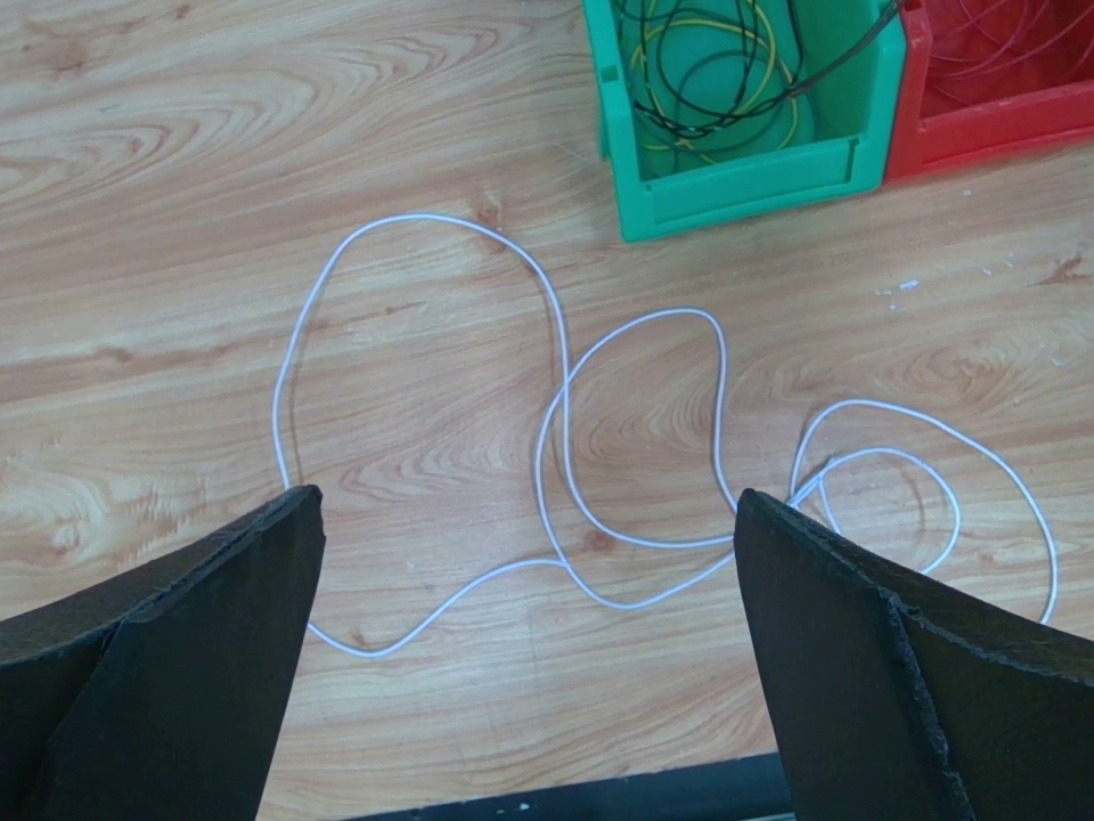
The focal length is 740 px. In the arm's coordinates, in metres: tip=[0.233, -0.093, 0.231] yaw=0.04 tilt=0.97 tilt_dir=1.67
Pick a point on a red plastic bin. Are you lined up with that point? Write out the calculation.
Red plastic bin: at (1061, 53)
Spot straight below the gripper: (570, 495)
Gap right in the picture ≈ 0.239 m
Gap up in the picture ≈ 0.217 m
Picture right, in the arm's axes = (cos(yaw), sin(yaw)) = (cos(0.04), sin(0.04)) = (0.999, 0.040)
Picture up, in the arm's axes = (-sin(yaw), cos(yaw)) = (-0.040, 0.999)
Move = gap right * picture right + gap up * picture up = 0.239 * (0.999, 0.040) + 0.217 * (-0.040, 0.999) = (0.230, 0.226) m
Target = tip + move = (0.233, -0.093) + (0.230, 0.226) = (0.463, 0.133) m
Distance to move = sqrt(0.230^2 + 0.226^2) = 0.322 m
Lined up (within 0.02 m)? 0.322 >= 0.02, so no
